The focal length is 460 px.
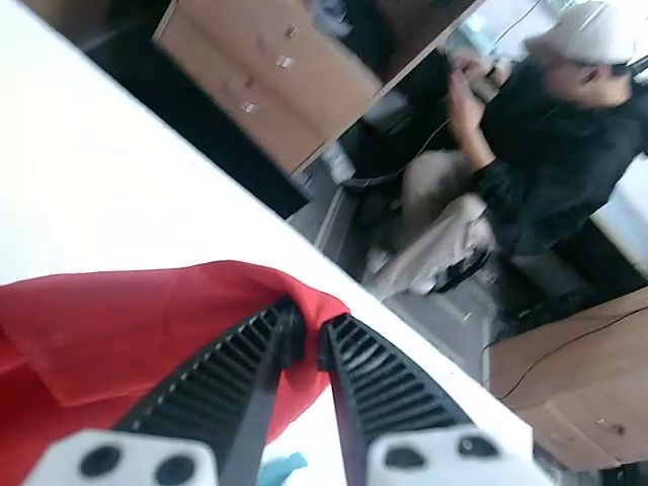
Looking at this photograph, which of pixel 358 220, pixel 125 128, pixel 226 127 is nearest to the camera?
pixel 125 128

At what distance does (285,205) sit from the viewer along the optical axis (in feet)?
3.798

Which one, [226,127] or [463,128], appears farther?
[463,128]

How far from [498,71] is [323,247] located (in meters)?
0.817

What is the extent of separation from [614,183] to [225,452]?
1.445 metres

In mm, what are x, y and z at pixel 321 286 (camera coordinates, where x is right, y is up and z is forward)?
(-12, -45, 482)

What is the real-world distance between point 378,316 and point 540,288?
200.8 cm

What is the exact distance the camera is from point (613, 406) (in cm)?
161.3

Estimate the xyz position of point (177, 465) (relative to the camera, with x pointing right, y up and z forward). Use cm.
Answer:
(-2.4, -3.5, 7.2)

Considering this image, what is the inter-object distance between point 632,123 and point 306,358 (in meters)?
1.348

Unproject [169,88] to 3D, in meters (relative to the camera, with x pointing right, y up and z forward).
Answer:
(-0.375, 0.355, 1.052)

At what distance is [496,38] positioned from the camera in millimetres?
1912

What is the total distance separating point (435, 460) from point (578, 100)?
140.0 cm

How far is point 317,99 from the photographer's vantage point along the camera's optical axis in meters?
1.166

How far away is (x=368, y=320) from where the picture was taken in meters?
0.501

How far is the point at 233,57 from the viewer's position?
114.7 centimetres

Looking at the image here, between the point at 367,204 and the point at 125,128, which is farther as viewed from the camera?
the point at 367,204

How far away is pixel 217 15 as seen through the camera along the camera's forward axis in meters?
1.092

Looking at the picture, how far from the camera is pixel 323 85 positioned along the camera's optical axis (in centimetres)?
113.9

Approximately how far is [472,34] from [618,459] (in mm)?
1705

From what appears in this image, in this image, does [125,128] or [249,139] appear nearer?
[125,128]

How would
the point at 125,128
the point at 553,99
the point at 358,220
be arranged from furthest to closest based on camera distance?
the point at 358,220 → the point at 553,99 → the point at 125,128

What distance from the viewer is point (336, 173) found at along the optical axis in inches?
73.72
